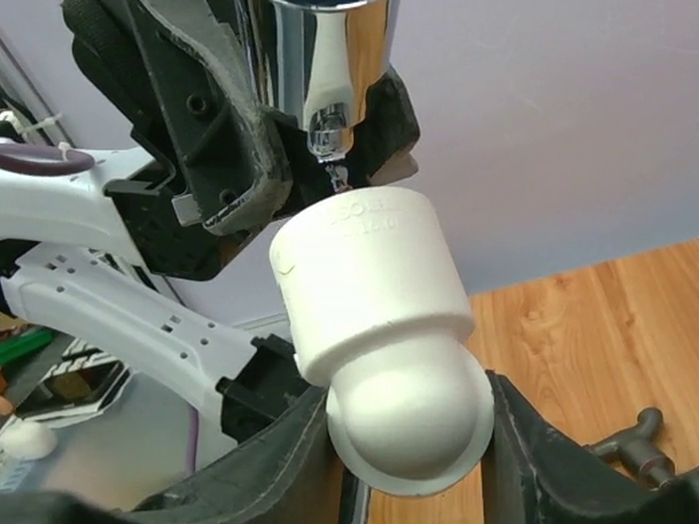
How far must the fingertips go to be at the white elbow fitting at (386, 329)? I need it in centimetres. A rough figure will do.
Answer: 5 centimetres
